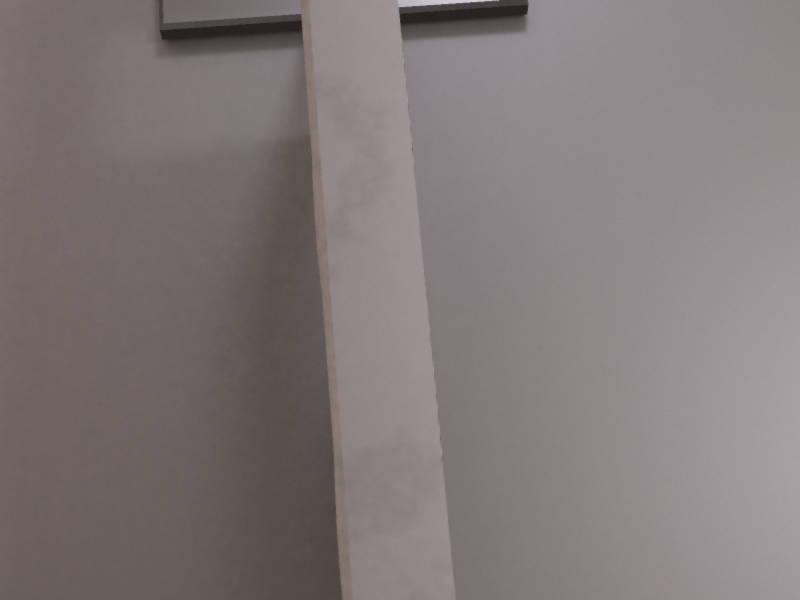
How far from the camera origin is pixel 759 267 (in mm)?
687

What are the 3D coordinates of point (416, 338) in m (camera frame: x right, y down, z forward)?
(0.005, 0.011, 0.488)

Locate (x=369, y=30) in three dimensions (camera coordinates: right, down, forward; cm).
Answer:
(-1.0, -8.5, 52.6)

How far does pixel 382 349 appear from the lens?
1.591 feet

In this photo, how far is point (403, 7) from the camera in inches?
28.30

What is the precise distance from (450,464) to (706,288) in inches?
5.12

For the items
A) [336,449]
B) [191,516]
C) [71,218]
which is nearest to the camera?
[336,449]

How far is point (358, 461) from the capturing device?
47.3 centimetres

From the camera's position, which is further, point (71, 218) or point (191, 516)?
point (71, 218)

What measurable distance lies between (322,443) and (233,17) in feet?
0.632

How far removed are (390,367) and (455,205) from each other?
22.3cm

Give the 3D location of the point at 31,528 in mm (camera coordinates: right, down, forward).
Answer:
(-143, 89, 644)

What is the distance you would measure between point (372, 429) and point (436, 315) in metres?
0.205

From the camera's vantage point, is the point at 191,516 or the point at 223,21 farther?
the point at 223,21

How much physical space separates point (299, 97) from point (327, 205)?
0.220 metres

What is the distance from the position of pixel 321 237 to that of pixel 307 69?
0.242 feet

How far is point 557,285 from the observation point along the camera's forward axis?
26.90 inches

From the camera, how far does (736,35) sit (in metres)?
0.728

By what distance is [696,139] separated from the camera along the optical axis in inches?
27.91

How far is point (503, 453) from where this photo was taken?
0.656 meters

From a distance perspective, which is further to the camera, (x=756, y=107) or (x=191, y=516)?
(x=756, y=107)

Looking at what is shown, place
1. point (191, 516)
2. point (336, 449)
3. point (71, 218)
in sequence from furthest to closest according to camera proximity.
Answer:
point (71, 218), point (191, 516), point (336, 449)

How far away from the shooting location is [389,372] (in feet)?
1.583
